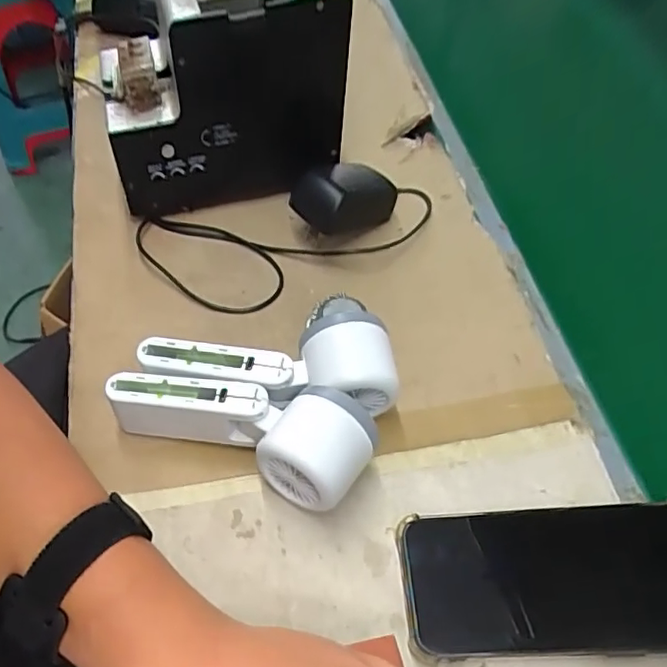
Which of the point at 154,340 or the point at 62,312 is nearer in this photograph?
the point at 154,340

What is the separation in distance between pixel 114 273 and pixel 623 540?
0.39 meters

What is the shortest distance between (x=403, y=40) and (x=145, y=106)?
0.33m

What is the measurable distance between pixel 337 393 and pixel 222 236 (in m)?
0.21

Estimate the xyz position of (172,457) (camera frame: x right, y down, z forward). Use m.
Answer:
(-0.108, 0.082, 0.371)

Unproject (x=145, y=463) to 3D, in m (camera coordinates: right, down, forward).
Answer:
(-0.127, 0.087, 0.372)

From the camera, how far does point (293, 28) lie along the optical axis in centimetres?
43.3

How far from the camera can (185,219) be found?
19.99 inches

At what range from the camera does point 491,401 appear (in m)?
0.41

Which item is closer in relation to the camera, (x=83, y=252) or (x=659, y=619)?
(x=659, y=619)

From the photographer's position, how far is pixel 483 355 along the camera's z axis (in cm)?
43.0

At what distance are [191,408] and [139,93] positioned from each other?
263 mm

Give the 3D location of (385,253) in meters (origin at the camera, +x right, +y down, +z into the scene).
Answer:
(0.039, -0.061, 0.484)

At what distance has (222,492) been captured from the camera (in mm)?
349

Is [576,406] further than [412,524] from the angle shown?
Yes

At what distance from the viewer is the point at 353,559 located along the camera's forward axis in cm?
33.3

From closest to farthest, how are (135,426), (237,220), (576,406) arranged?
(135,426) < (576,406) < (237,220)

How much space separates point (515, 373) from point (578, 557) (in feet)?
0.43

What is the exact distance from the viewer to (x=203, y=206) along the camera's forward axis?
51.4cm

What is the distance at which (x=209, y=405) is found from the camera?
1.118 feet

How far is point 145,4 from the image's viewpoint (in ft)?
2.17

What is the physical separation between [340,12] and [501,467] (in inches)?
12.87

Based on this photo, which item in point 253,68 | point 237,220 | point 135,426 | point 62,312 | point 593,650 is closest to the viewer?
point 593,650
